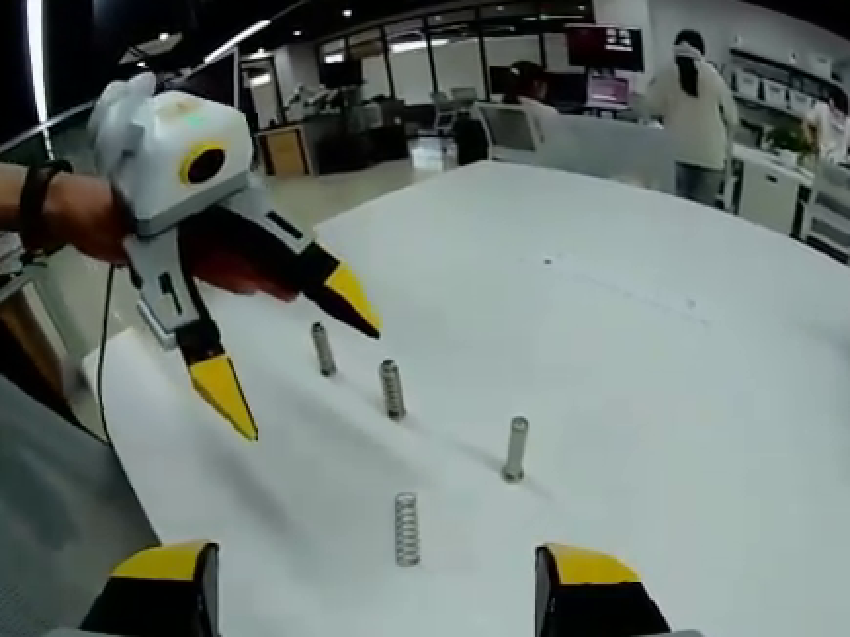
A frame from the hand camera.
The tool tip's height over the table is 0.131 metres.
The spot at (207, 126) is 0.261 metres above the table.
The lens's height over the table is 0.257 metres.
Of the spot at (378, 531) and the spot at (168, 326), the spot at (378, 531) is lower.
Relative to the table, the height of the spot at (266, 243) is 0.183 metres.
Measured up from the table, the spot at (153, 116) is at 0.275 metres.
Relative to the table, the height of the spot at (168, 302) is 0.182 metres.
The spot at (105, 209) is 0.236 metres above the table.
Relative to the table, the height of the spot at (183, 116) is 0.270 metres.
